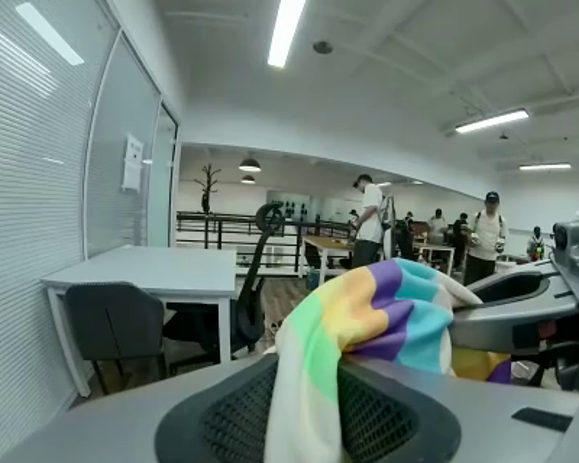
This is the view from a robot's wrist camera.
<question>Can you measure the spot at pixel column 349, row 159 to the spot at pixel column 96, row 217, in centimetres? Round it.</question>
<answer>361 cm</answer>
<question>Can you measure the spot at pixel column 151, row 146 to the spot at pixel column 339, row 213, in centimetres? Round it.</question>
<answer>413 cm</answer>
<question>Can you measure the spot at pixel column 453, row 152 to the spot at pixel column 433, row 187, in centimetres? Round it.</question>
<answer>95 cm</answer>
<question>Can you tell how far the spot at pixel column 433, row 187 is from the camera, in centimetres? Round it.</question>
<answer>470 cm</answer>
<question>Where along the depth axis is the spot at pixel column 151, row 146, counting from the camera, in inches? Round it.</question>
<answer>79 in</answer>
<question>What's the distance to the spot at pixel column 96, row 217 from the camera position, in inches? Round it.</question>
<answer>48 in</answer>
